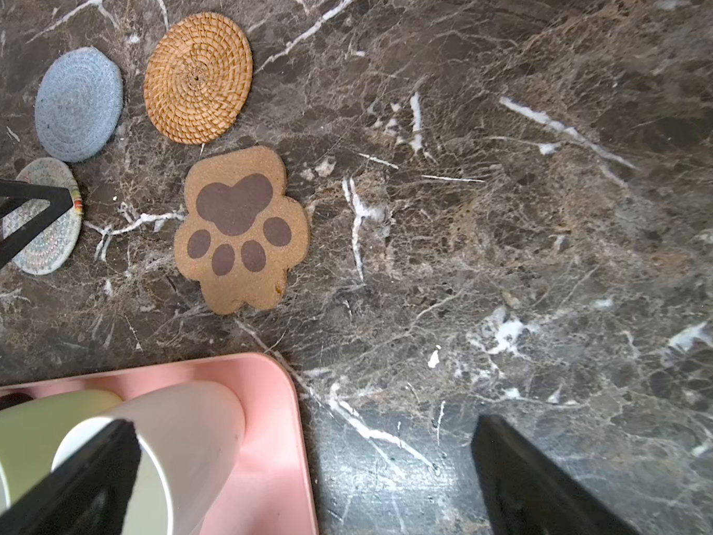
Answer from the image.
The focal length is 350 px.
If a hook dragged the blue-grey coaster at 78,99 horizontally until it lined up with the picture's centre, would it move right or left?
right
To bring the rattan coaster at 197,86 to the middle of the view, should the image content be dragged right or left?
right
If a spotlight crossed the photo starting at the right edge, would it light the rattan coaster at 197,86 after or before lighting the centre?
after
To get the blue-grey coaster at 78,99 out of the picture by the shortest sideways route, do I slide it left or right?
left
